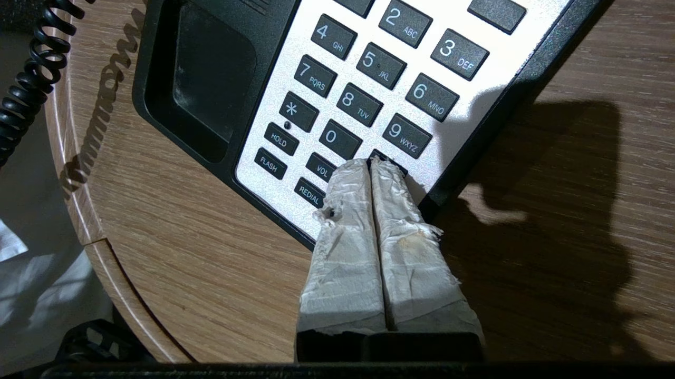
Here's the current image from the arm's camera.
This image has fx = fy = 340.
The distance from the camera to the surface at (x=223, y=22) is 0.13 m.
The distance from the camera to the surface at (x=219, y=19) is 0.13 m.
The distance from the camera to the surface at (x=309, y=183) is 0.13 m.
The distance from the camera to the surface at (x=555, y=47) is 0.09 m.
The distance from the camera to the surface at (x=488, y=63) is 0.10 m.
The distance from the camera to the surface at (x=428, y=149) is 0.11 m.
